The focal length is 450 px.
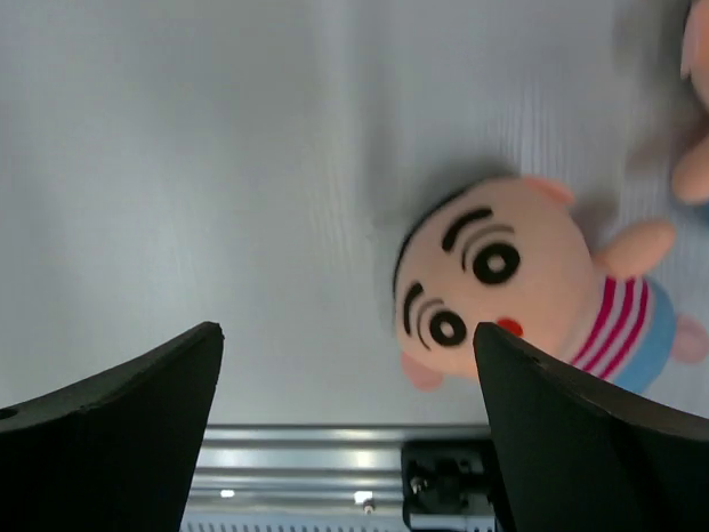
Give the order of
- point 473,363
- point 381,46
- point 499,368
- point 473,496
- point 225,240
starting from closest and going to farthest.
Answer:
point 499,368, point 473,363, point 381,46, point 225,240, point 473,496

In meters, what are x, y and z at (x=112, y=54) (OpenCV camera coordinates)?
(-0.159, -0.139, 0.292)

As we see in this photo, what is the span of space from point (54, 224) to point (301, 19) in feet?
0.77

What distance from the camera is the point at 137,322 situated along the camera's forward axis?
354mm

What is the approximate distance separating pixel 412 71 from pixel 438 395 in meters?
0.23

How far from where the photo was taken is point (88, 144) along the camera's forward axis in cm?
31.3

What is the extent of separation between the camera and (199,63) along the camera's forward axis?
28.8 cm

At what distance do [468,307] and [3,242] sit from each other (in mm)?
353

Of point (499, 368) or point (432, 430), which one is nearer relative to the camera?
point (499, 368)

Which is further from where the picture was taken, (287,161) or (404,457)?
(404,457)

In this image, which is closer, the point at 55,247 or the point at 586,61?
the point at 586,61

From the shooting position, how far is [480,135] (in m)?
0.28

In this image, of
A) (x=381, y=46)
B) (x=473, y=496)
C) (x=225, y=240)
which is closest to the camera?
(x=381, y=46)

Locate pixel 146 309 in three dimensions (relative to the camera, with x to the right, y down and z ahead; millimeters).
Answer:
(-163, 34, 349)

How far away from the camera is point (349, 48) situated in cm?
27.6

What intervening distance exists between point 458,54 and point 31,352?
405mm

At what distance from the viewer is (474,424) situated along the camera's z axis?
0.35 metres

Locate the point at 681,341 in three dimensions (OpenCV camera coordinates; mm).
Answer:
(231, 54, 311)

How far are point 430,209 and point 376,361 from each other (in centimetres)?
12.3

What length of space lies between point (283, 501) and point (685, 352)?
343 mm

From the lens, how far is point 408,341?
25.4cm

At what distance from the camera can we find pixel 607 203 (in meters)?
0.29

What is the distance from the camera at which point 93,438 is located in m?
0.07
